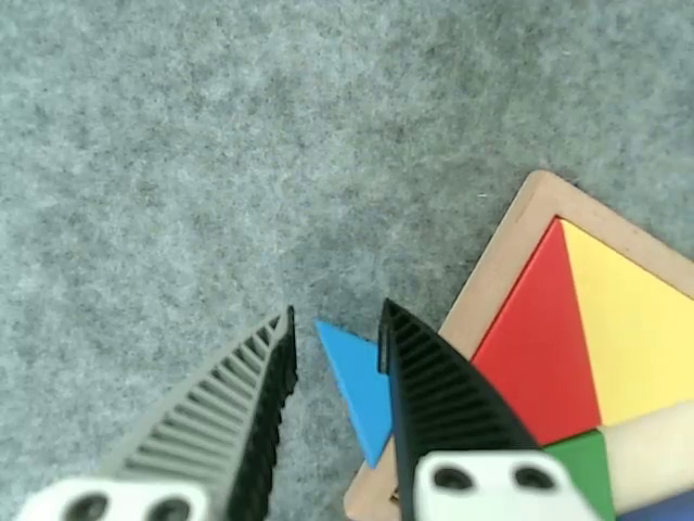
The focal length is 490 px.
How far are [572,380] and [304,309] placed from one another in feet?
0.28

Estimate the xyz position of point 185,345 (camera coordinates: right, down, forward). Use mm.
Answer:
(-47, 25, 145)

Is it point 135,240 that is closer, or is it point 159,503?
point 159,503

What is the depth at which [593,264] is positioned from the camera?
14.8cm

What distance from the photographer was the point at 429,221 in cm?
15.1

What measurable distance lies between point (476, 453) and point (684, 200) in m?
0.13

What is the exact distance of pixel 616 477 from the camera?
16.3 centimetres

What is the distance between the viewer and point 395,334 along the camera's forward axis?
0.11m

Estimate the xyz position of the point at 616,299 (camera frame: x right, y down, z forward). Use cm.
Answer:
(8.3, 1.1, 15.0)

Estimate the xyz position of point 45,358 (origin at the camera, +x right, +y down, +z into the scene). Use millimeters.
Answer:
(-86, 28, 141)

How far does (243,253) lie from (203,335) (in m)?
0.03

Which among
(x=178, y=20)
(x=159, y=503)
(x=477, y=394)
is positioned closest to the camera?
(x=159, y=503)

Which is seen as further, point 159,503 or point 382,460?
point 382,460

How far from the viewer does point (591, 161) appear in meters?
0.16

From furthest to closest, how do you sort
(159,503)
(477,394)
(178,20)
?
(178,20)
(477,394)
(159,503)

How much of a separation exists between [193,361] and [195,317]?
1.3cm

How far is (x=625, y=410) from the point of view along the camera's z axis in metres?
0.15

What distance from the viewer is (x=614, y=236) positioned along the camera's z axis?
149 millimetres

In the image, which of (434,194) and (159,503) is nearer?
(159,503)

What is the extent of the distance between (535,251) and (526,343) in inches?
1.09

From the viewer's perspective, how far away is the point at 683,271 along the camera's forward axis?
153 mm

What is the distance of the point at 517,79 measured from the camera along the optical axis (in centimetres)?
15.2

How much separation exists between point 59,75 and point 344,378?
11.6 centimetres
